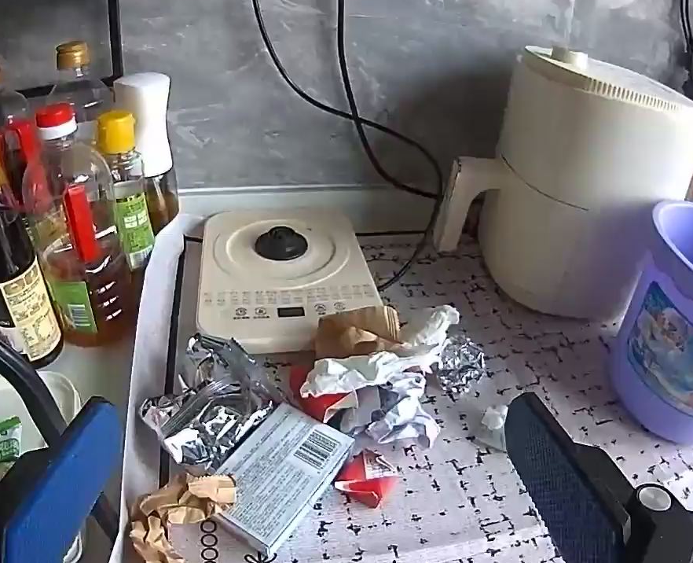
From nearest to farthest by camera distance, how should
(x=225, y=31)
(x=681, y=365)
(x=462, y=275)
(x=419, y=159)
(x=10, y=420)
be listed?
(x=10, y=420), (x=681, y=365), (x=225, y=31), (x=462, y=275), (x=419, y=159)

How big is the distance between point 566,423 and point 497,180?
10.25 inches

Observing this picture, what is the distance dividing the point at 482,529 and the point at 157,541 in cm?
21.9

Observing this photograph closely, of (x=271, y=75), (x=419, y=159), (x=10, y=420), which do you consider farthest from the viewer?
(x=419, y=159)

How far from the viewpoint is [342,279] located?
1.569ft

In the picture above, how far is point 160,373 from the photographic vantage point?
1.275 feet

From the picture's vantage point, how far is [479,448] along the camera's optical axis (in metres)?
0.359

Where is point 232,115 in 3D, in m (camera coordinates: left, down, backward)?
(0.128, -0.189, -0.516)

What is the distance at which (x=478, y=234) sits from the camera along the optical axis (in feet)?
1.934

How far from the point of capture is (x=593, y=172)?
391 millimetres

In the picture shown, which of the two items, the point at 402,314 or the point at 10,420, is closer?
the point at 10,420

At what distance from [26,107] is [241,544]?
0.421m

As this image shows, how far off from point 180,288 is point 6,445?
25.9 centimetres

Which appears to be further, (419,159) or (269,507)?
(419,159)

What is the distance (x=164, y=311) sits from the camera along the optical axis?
44.6cm

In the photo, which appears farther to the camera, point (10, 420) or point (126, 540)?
point (10, 420)

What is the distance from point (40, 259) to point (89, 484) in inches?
13.22

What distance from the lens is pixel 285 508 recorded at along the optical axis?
0.283 metres

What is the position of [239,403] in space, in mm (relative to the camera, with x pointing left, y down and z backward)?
(70, 82, -309)

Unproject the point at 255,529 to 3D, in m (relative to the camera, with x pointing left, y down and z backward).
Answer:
(0.054, 0.154, -0.268)

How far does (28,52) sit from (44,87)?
0.154 feet

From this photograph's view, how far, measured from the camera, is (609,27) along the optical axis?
1.718ft

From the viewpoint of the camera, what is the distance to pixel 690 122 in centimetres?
35.6
